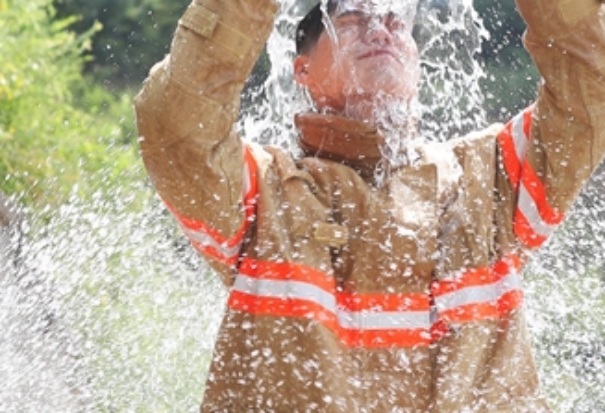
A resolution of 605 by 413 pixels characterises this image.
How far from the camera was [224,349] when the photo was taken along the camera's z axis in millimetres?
7510

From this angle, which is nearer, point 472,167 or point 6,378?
point 472,167

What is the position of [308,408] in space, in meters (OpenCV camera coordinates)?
(0.01, 0.42, 7.31)

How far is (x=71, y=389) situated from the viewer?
17226 millimetres

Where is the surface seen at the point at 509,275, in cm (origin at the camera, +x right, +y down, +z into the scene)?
(46, 15, 780)

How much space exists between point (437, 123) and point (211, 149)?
3.81m

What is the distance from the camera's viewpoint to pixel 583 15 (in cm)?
768

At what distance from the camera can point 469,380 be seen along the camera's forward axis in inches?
291

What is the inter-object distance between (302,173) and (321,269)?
0.39 meters

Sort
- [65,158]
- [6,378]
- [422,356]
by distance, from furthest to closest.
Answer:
1. [65,158]
2. [6,378]
3. [422,356]

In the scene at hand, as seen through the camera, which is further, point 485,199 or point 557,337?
point 557,337

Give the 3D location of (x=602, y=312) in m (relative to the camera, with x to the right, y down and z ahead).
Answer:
(1.42, 0.50, 16.76)

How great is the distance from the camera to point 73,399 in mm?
17181

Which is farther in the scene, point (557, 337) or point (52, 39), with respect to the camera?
point (52, 39)

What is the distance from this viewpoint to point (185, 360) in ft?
48.2

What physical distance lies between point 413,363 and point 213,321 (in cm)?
557

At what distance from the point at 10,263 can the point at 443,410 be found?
1272cm

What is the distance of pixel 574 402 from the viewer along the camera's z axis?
1616cm

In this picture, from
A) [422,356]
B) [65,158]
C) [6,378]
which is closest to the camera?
[422,356]

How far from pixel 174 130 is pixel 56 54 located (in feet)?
67.3

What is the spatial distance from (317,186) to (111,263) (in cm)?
885

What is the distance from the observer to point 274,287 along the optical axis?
7545 mm

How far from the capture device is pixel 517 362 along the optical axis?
298 inches
